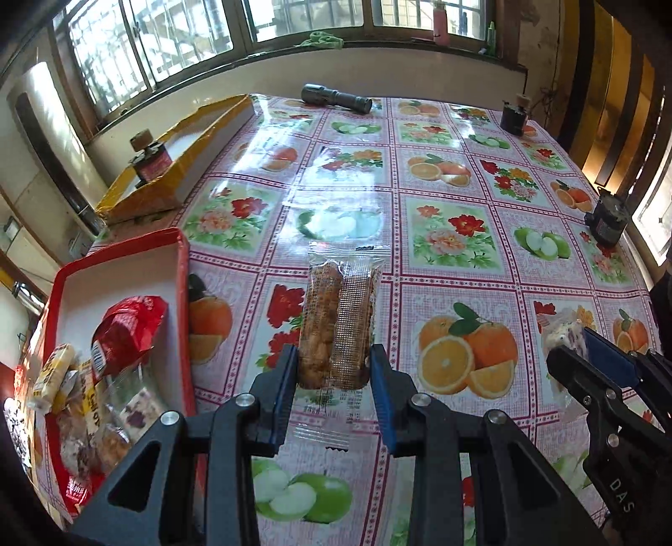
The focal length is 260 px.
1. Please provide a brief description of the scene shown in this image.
A gripper is positioned around a clear-wrapped brown snack on a table with a fruit-and-flower patterned tablecloth, with open boxes on the left and windows in the background.
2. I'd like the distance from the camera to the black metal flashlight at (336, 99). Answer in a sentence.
The distance between the camera and the black metal flashlight at (336, 99) comes out to 42.8 cm.
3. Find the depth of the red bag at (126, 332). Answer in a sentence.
From where the picture was taken, the red bag at (126, 332) is about 13.2 cm away.
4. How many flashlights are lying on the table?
One flashlight
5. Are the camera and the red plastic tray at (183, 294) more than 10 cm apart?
yes
